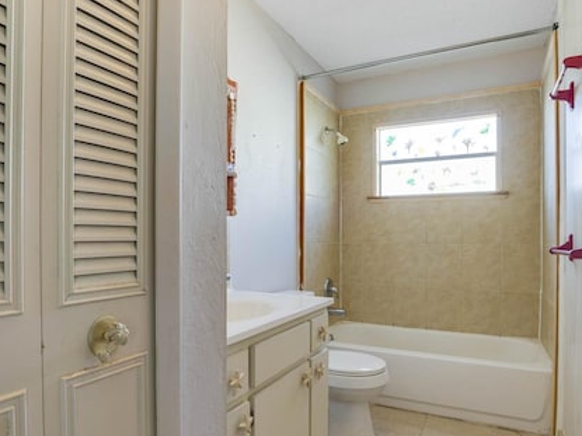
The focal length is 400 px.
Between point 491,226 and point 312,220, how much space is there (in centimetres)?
140

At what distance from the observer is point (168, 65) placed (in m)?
0.88

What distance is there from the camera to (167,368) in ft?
2.78

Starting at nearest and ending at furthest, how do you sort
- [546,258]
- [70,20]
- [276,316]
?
[70,20], [276,316], [546,258]

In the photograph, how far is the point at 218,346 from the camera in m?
0.98

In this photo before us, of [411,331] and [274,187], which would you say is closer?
[274,187]

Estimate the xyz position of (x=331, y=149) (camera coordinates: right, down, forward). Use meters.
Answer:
(0.33, -0.58, 3.50)

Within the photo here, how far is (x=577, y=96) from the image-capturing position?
1711 millimetres

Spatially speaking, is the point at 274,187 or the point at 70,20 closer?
the point at 70,20

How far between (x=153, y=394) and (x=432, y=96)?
3264 millimetres

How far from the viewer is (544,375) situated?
236cm

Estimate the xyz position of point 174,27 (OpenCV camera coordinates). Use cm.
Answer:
(-26, -41, 87)

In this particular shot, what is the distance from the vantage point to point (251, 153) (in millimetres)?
2351

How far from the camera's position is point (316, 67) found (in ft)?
10.8

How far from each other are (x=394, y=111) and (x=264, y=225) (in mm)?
1755

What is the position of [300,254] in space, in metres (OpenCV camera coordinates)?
(0.06, 0.27, 2.88)

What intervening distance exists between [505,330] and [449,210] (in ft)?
3.29

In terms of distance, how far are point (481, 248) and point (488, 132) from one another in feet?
3.01

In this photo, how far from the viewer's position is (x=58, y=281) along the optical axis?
678 millimetres

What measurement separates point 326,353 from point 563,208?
1381mm

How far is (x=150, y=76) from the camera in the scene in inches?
34.5

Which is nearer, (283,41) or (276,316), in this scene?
(276,316)

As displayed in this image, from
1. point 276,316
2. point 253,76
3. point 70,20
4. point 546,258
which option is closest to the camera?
point 70,20
